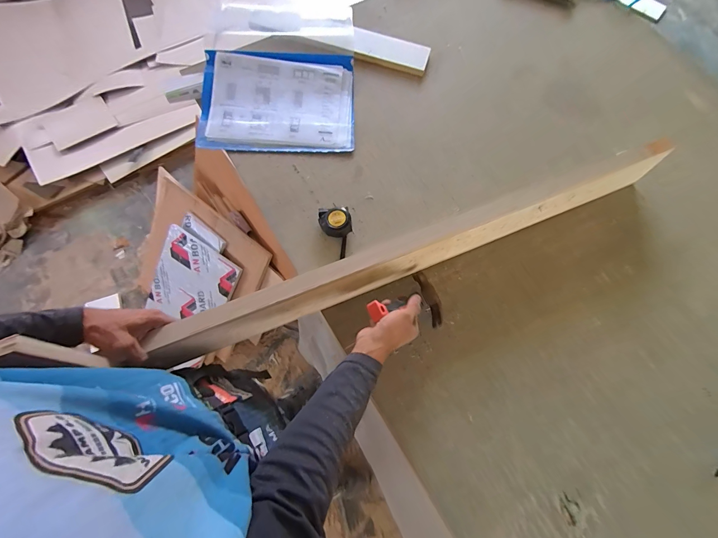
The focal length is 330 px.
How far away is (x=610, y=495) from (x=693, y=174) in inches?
29.27

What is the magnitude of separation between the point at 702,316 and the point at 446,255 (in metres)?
0.531

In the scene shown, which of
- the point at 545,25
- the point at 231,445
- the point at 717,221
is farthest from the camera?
the point at 545,25

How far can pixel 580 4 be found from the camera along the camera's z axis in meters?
0.900

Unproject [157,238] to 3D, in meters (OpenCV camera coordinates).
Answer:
(-0.848, -0.128, 1.376)

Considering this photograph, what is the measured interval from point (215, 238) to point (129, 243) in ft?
1.793

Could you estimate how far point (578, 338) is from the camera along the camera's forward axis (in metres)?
0.626

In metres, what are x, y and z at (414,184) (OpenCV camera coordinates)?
(0.126, -0.192, 0.742)

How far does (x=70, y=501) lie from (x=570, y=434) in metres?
0.674

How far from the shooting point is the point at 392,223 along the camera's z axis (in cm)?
71.3

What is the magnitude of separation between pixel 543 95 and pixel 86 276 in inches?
77.29

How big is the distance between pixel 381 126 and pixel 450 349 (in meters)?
0.527

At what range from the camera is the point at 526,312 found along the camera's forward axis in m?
0.640

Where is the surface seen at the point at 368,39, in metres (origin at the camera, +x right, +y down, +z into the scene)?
(0.024, -0.572, 0.814)

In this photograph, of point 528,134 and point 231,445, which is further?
point 528,134

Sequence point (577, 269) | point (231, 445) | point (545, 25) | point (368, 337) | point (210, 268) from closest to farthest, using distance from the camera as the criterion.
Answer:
1. point (231, 445)
2. point (368, 337)
3. point (577, 269)
4. point (545, 25)
5. point (210, 268)

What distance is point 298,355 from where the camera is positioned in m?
1.407

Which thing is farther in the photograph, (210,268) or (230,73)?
(210,268)

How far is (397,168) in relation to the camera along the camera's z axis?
2.453 feet

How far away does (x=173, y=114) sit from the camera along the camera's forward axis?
1.558 metres

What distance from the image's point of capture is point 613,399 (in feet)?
1.956

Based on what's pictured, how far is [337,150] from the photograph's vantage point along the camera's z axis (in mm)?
746

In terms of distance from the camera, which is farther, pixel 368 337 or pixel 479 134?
pixel 479 134
